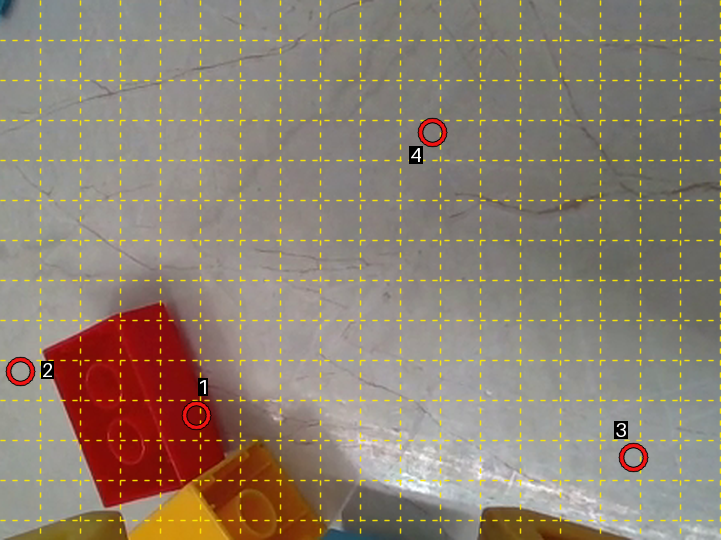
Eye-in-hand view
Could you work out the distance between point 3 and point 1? Roughly 4.2 in in a straight line.
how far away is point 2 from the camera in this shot It's roughly 8.2 in from the lens.
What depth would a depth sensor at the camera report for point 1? The camera is 6.6 in from point 1.
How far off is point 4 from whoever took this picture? The depth is 5.7 in.
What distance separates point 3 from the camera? Maybe 5.4 in.
